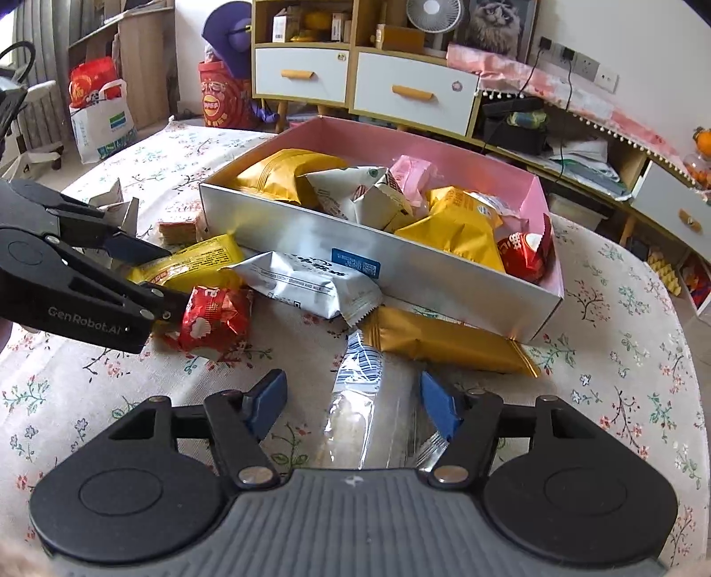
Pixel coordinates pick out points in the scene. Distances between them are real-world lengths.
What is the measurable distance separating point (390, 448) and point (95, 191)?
0.420 m

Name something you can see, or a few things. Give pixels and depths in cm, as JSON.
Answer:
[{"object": "pink-lined box", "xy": [426, 274], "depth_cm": 18.7}, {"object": "gold bar", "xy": [445, 339], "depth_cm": 16.3}, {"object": "red pack", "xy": [213, 319], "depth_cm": 14.5}, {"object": "white pack", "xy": [306, 284], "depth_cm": 16.3}]

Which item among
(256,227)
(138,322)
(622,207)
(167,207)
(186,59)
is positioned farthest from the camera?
(186,59)

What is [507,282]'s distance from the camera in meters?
0.168

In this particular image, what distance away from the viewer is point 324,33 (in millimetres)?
869

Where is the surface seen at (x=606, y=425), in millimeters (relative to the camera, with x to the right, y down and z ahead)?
(161, 78, 153)

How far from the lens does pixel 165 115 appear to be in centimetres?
147.9

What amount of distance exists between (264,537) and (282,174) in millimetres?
211

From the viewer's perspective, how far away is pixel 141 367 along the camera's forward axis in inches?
6.31

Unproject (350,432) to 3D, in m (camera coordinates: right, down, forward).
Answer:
(-0.001, 0.053, 0.127)

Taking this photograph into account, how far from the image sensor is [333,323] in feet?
0.622

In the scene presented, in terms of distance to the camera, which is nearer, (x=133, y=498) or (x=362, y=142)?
(x=133, y=498)

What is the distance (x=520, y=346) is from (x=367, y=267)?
0.358 ft

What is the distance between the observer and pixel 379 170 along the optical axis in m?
0.211

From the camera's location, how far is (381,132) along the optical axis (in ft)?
1.044

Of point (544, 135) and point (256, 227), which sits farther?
point (544, 135)

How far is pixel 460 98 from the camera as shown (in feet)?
2.506

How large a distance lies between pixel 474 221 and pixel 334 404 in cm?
13.4
